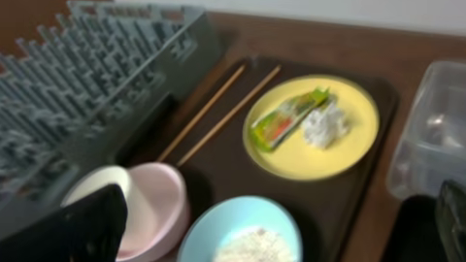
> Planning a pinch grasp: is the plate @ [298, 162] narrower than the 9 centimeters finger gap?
No
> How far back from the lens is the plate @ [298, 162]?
412 millimeters
